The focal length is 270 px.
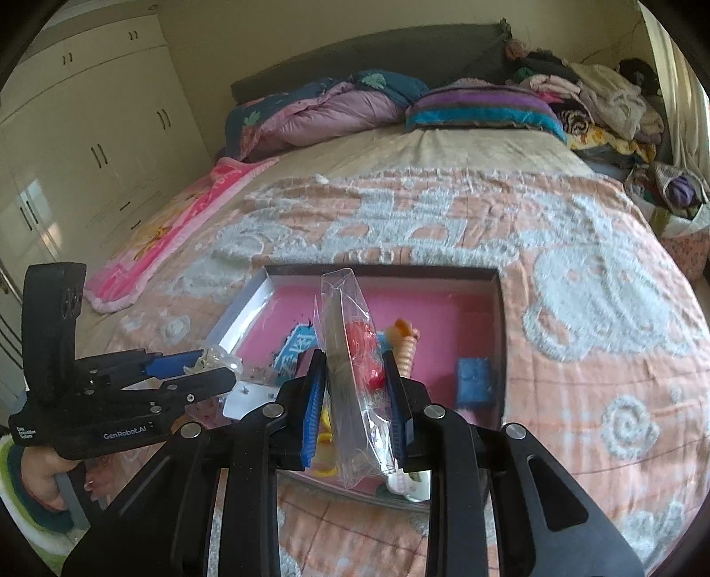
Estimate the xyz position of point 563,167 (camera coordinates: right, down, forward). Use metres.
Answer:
(0.513, -0.302, 0.463)

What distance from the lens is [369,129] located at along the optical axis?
1.075 metres

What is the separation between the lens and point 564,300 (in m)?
0.235

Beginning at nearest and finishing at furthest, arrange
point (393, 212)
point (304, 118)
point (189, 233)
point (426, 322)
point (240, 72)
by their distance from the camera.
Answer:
point (426, 322), point (393, 212), point (189, 233), point (304, 118), point (240, 72)

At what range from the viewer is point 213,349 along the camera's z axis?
18.5cm

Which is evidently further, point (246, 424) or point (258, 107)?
point (258, 107)

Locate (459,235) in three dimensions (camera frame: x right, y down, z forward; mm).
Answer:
(153, -81, 369)

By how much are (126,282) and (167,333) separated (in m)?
0.416

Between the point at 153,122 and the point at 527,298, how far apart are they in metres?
2.938

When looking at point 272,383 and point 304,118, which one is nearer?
point 272,383

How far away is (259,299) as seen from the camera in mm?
359

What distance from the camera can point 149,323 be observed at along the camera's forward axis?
408 millimetres

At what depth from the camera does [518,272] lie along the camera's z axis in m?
0.283

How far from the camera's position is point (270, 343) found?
1.005 feet

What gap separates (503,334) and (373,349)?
0.449 ft

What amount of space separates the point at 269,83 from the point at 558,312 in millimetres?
2322

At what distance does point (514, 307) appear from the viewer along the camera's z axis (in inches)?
9.89
